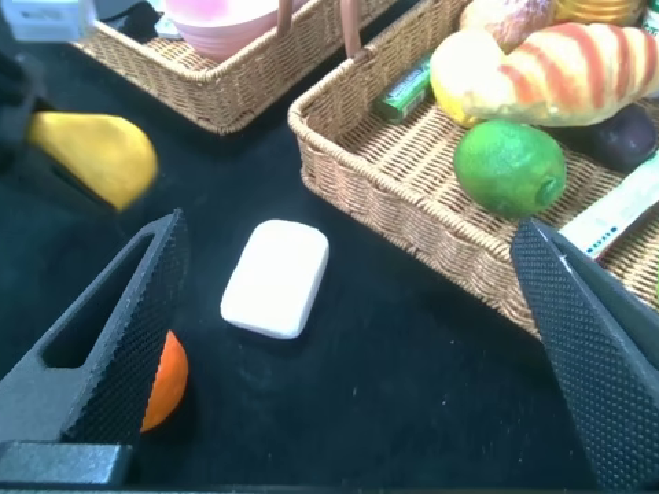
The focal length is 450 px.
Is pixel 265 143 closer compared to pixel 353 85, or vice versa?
pixel 353 85

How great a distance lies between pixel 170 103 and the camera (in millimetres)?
447

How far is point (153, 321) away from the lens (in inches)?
4.01

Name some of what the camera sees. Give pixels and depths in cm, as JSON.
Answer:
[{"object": "white bar", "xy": [276, 279], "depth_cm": 31.7}]

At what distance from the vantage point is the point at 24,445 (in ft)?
0.211

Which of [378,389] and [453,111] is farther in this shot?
[453,111]

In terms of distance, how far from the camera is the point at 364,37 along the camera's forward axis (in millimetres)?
496

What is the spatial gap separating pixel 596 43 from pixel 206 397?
1.140 feet

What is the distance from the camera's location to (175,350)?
10.69 inches

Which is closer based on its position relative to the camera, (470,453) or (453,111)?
(470,453)

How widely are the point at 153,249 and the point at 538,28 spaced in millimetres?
412

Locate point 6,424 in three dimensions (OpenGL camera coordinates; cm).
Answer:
(-5.1, -2.8, -6.8)

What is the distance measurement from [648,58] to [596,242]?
131 millimetres

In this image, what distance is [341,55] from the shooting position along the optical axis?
1.584 feet

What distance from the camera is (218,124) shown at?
422 mm

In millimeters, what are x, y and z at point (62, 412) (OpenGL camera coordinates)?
(-43, -27, -70)

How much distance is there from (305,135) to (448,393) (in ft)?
0.660

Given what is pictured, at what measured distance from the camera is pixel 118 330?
0.086m
